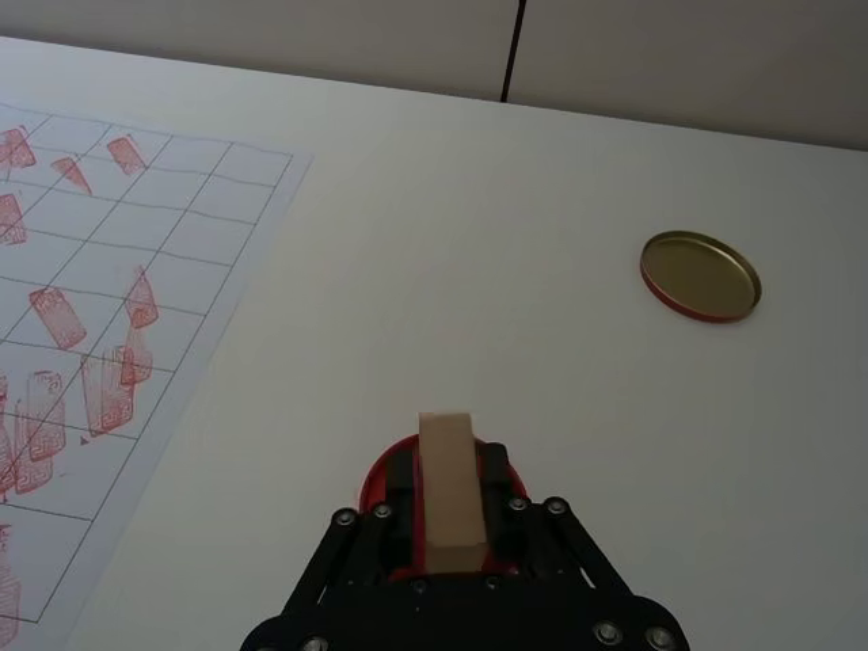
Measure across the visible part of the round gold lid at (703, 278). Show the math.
True size ~ 6.7 cm
Edge pixels: (643, 248), (756, 305)
Apparent size = sqrt((756 - 643)**2 + (305 - 248)**2) = 127 px
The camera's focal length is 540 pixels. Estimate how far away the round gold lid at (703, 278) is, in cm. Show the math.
Distance from the camera = focal length * true size / apparent size = 540 * 6.7 / 127 = 28.5 cm
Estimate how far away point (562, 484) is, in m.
0.222
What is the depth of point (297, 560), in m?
0.193
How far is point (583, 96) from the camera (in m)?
0.389
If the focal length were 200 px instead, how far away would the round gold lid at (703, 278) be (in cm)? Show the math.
Distance from the camera = focal length * true size / apparent size = 200 * 6.7 / 127 = 10.6 cm
